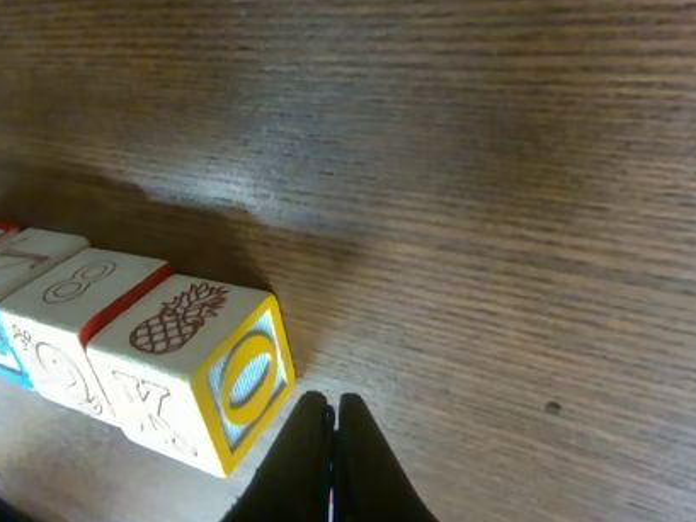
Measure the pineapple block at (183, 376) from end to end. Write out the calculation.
Actual size ~ 4.4 cm
Edge pixels: (134, 441), (251, 289)
Size in pixels = sqrt((251 - 134)**2 + (441 - 289)**2) = 192 px
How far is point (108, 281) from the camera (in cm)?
13.3
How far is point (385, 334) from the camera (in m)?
0.12
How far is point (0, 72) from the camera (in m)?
0.14
